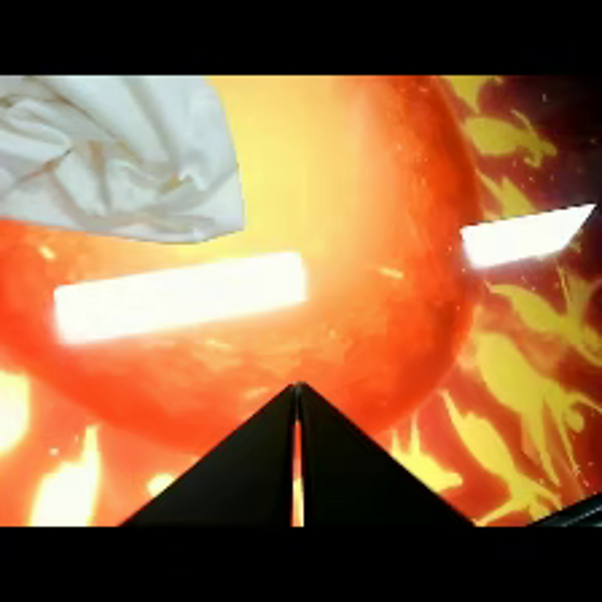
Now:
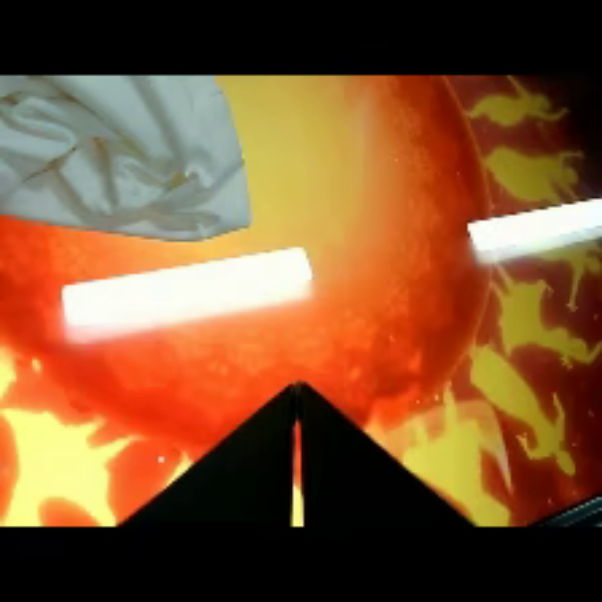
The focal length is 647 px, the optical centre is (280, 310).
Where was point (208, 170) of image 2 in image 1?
[203, 173]
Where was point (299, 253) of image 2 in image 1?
[295, 257]
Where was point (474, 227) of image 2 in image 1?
[467, 231]
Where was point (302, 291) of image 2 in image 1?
[299, 295]
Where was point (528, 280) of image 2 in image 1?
[518, 284]
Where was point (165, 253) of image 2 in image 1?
[160, 257]
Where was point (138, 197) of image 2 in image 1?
[132, 200]
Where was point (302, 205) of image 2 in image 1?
[297, 208]
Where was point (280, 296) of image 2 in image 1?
[276, 300]
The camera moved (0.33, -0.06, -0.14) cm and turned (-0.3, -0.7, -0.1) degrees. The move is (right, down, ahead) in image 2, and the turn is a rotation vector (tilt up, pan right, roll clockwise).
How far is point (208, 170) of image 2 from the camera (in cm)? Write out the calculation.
Match in image 1: (203, 173)
Lens distortion: small
Corrected for the turn = (203, 173) rotated by (0.3, 0.7, 0.1) degrees = (211, 170)
Parallax in x = 211 - 208 = 3 px, too small to triangulate
Depth ~ 60.1 cm
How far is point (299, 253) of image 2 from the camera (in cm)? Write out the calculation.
Match in image 1: (295, 257)
Lens distortion: small
Corrected for the turn = (295, 257) rotated by (0.3, 0.7, 0.1) degrees = (303, 254)
Parallax in x = 303 - 299 = 4 px, too small to triangulate
Depth ~ 67.4 cm
